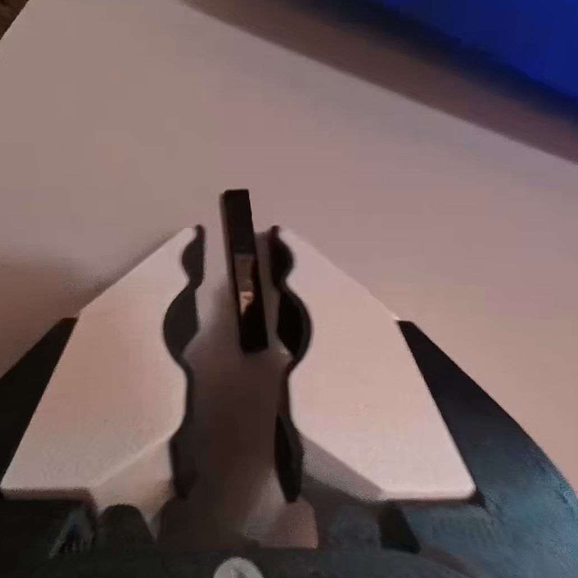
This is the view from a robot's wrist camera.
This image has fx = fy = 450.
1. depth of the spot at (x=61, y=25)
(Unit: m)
It's roughly 0.156 metres from the lens.
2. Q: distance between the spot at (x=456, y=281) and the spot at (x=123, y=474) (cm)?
I get 13.8 centimetres.
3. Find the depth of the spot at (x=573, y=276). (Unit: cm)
Roughly 18.1 centimetres.
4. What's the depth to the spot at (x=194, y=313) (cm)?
The depth is 10.6 centimetres.
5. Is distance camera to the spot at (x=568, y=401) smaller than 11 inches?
Yes.
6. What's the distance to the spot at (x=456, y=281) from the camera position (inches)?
The depth is 6.7 inches.
